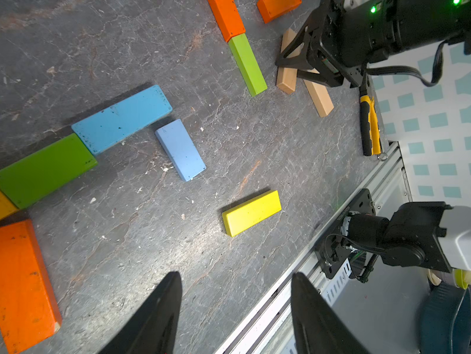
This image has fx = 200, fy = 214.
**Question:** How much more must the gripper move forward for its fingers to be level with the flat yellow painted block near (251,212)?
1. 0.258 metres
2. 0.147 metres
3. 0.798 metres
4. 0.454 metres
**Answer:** 2.

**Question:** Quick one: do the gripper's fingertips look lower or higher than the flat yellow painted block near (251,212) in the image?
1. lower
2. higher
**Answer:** 1.

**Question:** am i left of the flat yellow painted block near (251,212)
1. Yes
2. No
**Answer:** 1.

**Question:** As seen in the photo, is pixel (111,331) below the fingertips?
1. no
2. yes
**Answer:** 2.

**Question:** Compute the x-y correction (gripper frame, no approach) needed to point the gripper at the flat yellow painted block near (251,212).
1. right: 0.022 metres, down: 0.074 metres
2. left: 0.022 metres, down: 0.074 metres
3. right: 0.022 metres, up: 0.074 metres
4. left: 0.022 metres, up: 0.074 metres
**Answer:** 1.

